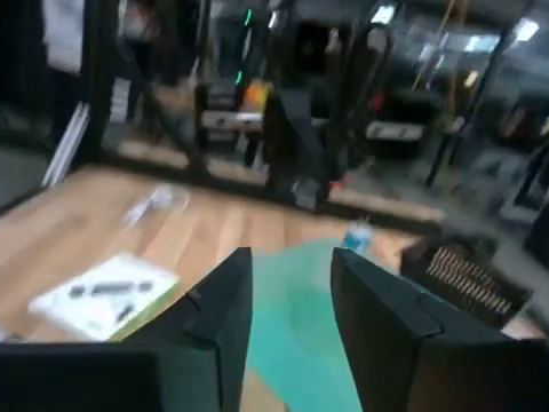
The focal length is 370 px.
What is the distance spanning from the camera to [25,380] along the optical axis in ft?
0.12

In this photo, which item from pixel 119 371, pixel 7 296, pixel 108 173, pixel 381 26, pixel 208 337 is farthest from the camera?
pixel 108 173

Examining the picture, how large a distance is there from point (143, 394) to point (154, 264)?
0.43 metres

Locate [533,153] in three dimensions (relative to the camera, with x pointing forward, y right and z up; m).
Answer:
(3.554, 2.439, 0.491)

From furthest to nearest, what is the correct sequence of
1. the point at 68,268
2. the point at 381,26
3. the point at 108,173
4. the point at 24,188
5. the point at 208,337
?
the point at 108,173 > the point at 24,188 > the point at 68,268 > the point at 381,26 > the point at 208,337

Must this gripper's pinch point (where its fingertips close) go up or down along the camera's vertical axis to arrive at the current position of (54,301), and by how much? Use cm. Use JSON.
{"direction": "down", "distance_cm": 7.0}

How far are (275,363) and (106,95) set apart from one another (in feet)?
1.75

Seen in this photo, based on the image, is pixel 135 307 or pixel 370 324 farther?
pixel 135 307

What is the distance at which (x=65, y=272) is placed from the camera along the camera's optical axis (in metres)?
0.40

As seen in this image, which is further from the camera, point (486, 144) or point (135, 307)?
point (486, 144)

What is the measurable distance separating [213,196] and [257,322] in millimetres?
340

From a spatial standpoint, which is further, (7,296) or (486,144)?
(486,144)

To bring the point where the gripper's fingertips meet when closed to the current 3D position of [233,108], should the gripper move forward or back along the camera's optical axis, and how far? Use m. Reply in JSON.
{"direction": "forward", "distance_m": 0.170}

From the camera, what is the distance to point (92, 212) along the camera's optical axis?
52.6 centimetres

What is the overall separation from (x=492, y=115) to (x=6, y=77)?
487.4cm

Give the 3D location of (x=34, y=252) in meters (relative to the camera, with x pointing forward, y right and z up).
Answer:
(0.413, -0.272, -0.053)

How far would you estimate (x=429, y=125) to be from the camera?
0.28 metres

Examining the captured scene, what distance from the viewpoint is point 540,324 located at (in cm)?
51.4

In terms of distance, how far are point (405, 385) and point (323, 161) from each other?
0.17 meters

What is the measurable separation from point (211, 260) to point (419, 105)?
0.32 m

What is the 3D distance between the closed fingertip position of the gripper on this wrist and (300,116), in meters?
0.17

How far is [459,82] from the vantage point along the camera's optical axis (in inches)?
165.27

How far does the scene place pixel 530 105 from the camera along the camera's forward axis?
369.0cm

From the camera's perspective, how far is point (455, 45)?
4.08m

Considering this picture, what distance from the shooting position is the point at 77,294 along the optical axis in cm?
34.8

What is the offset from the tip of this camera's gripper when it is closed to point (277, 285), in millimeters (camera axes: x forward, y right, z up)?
(339, -4, -77)

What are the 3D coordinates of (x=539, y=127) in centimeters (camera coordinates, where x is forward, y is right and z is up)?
(352.5, 247.4, 73.3)
